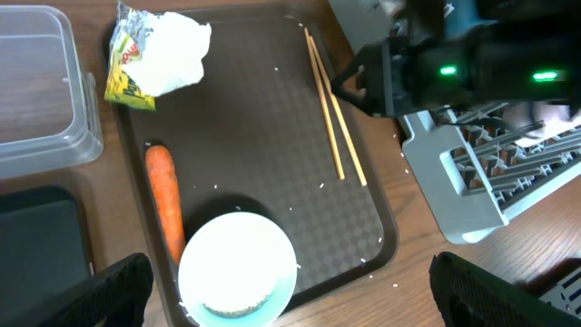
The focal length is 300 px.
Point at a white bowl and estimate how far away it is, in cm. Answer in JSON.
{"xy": [241, 245], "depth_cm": 33.3}
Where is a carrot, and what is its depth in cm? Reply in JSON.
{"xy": [158, 157], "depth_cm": 32.4}
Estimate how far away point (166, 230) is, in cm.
31.6
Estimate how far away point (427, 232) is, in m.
0.43
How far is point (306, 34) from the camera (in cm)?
45.6
